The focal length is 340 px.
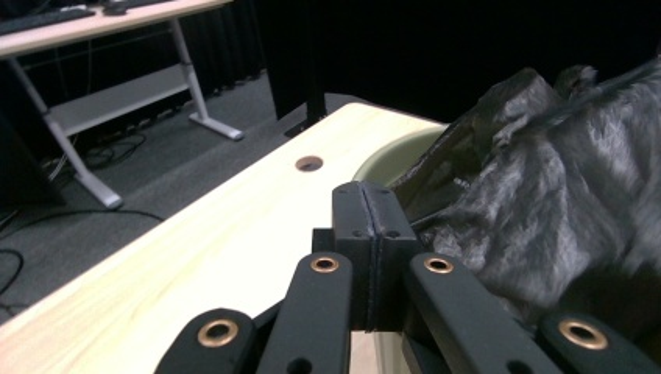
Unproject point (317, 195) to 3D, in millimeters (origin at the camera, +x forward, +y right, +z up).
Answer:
(535, -21, -13)

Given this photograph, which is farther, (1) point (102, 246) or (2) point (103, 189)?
(2) point (103, 189)

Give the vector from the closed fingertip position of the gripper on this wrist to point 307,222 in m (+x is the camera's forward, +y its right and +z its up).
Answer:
(0.375, -0.042, -0.043)

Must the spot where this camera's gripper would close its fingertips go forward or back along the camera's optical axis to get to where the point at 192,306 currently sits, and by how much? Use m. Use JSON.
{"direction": "forward", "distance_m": 0.279}

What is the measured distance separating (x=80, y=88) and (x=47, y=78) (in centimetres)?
14.3

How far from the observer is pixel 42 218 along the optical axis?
5.219ft

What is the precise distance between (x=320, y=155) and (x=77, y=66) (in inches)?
73.44

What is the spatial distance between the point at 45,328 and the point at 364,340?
0.360 metres

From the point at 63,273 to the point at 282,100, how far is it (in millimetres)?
1211

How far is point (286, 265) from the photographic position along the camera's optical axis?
429mm

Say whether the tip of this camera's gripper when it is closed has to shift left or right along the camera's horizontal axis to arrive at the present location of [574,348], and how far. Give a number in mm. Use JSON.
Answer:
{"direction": "right", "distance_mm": 29}

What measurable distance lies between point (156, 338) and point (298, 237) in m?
0.201

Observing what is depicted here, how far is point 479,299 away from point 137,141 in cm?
237.5

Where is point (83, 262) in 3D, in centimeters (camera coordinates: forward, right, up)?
(135.8, -100.1, -30.5)

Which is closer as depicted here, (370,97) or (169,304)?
(169,304)

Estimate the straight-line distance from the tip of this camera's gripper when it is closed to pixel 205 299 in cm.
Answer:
34.9

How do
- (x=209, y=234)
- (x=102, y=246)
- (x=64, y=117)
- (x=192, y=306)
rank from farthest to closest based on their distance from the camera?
(x=64, y=117) > (x=102, y=246) > (x=209, y=234) > (x=192, y=306)

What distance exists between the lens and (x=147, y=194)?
1.655 m

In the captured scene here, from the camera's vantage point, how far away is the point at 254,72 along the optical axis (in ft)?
9.009

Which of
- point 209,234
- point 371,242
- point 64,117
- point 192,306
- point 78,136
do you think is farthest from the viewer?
point 78,136

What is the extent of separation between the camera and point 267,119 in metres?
2.175

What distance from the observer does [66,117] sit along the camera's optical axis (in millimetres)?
1675

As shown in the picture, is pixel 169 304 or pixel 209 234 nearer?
pixel 169 304

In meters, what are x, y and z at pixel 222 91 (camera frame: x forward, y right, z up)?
(2.589, -0.831, 0.737)

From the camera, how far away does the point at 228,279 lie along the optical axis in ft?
1.372

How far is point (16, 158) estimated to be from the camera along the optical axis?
1.282 metres

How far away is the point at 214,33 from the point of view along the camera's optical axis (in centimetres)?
236.5
